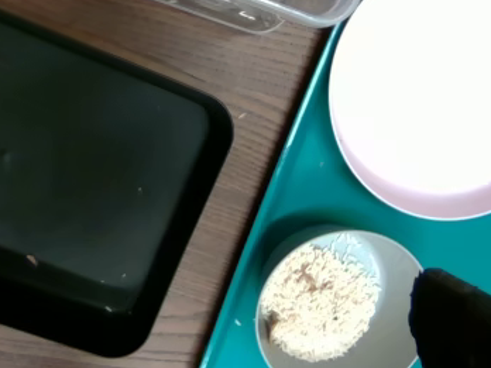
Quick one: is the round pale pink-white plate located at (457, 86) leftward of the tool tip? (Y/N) N
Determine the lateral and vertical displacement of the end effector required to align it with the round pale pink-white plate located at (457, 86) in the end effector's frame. right by 19.1 centimetres; down by 4.9 centimetres
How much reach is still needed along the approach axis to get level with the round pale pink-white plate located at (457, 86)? 23.8 centimetres
